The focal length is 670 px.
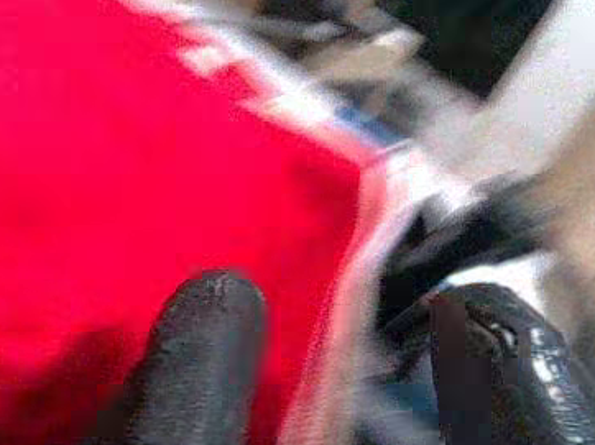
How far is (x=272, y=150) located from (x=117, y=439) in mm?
134

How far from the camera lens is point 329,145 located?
0.191 m

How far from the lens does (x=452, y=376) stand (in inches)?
3.32

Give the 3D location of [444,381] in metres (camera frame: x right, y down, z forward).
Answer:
(0.020, 0.022, 0.089)

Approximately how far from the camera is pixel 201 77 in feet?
0.644

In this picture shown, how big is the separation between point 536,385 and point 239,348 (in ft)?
0.106

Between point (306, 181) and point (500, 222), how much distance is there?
0.085 meters

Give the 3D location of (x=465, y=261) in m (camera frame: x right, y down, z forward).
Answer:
(0.059, 0.014, 0.234)

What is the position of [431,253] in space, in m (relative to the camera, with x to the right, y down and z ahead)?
(0.047, 0.012, 0.236)

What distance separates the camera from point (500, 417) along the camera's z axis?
69 millimetres

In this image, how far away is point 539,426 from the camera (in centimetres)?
6.3

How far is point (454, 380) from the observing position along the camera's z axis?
3.29 inches

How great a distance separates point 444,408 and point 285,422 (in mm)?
25

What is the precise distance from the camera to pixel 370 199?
0.538 feet

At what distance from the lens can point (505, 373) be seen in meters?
0.070

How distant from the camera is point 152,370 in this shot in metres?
0.068
